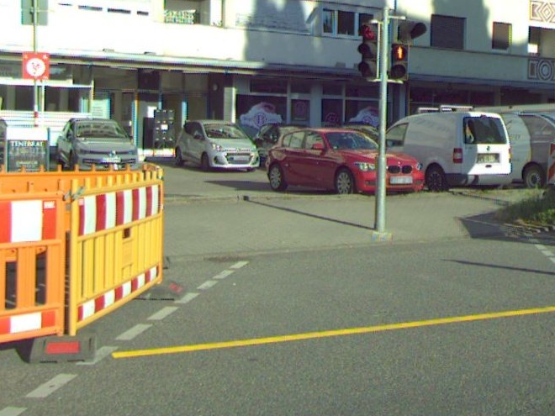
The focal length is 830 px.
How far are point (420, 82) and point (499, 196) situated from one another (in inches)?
803

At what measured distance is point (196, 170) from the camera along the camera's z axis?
75.7 feet

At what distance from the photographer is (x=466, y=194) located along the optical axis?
1673cm

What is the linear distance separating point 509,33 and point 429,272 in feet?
99.8

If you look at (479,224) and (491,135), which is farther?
(491,135)

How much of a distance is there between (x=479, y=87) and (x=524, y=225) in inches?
1074

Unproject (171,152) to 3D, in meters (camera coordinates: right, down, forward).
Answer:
(-3.70, -1.91, 29.32)

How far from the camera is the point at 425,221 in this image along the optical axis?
13.2 m

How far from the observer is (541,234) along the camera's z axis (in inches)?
475

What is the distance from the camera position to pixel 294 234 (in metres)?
11.6

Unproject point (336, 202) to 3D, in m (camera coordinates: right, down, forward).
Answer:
(1.06, -0.11, 14.69)

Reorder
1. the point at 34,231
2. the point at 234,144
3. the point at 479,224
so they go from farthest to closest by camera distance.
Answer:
1. the point at 234,144
2. the point at 479,224
3. the point at 34,231

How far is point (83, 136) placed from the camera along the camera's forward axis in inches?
870

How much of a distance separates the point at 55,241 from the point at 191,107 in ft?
88.2

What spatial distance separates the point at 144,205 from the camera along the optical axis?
734 centimetres

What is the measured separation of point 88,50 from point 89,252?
2154 centimetres

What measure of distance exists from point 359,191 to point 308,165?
70.0 inches

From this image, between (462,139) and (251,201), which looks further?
(462,139)

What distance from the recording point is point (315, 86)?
3189cm

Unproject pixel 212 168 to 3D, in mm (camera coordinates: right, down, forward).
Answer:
(-1866, -1118, 23917)

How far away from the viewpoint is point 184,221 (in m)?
12.1

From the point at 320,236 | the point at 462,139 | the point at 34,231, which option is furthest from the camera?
the point at 462,139

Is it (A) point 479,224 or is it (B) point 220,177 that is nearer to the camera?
(A) point 479,224
